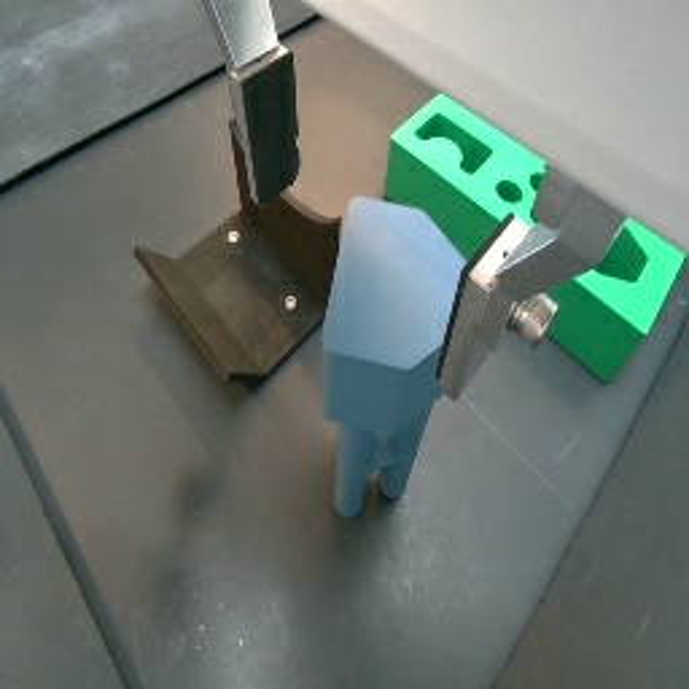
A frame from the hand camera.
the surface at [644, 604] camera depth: 215 mm
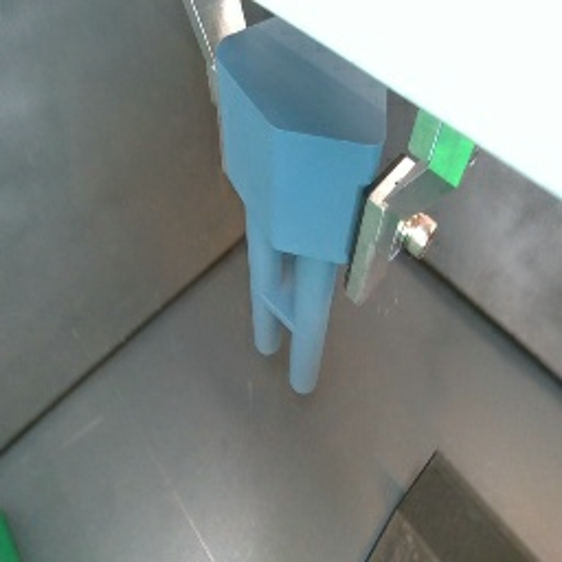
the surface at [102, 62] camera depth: 255 mm
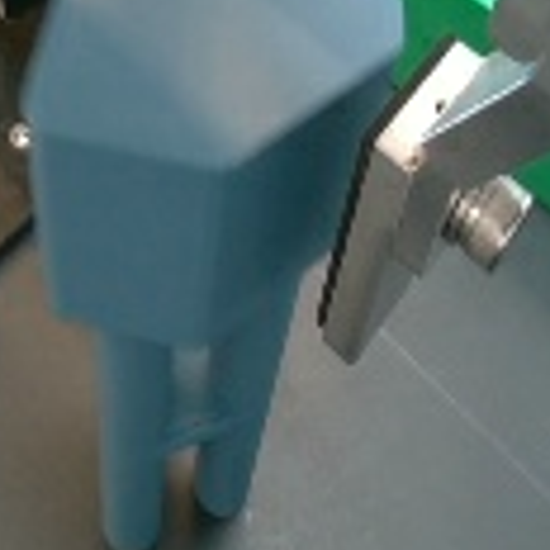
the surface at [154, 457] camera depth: 194 mm
